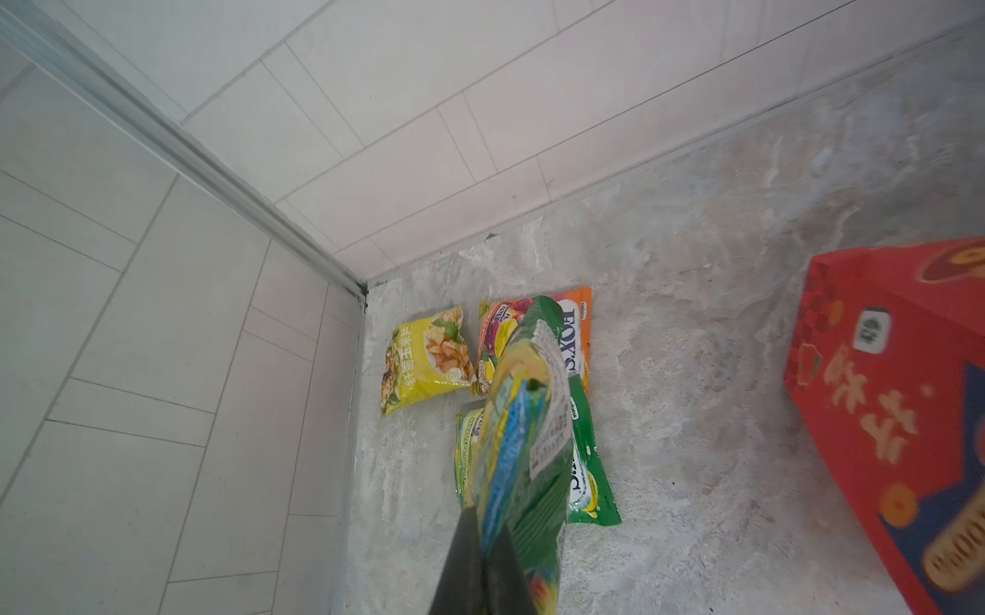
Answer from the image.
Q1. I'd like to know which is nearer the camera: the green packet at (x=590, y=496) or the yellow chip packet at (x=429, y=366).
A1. The green packet

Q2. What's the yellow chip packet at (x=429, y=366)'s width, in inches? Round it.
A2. 5 in

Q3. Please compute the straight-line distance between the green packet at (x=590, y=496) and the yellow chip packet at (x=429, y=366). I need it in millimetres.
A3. 238 mm

